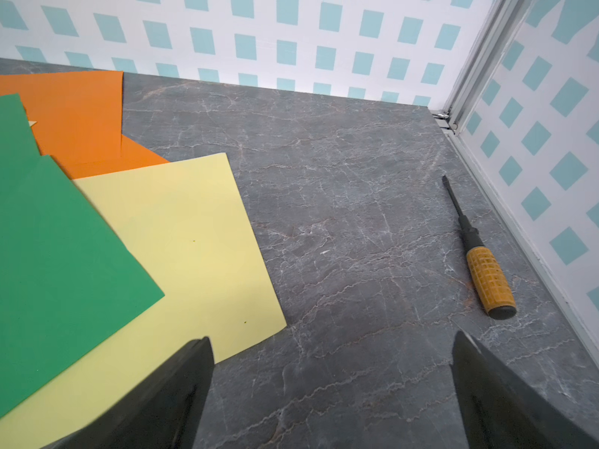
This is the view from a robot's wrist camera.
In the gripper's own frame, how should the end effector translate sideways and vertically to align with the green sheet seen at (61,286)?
The in-plane displacement from the gripper axis to the green sheet seen at (61,286) amounts to 179 millimeters to the left and 26 millimeters down.
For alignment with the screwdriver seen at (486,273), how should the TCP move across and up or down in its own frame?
Aligning the claw with the screwdriver seen at (486,273) in the gripper's frame takes 133 millimeters to the right and 46 millimeters down.
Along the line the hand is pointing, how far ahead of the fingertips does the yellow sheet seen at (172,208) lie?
About 139 millimeters.
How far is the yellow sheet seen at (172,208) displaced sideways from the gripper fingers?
139 millimeters to the left to line up with the yellow sheet seen at (172,208).
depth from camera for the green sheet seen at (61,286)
Estimated at 169 millimeters.
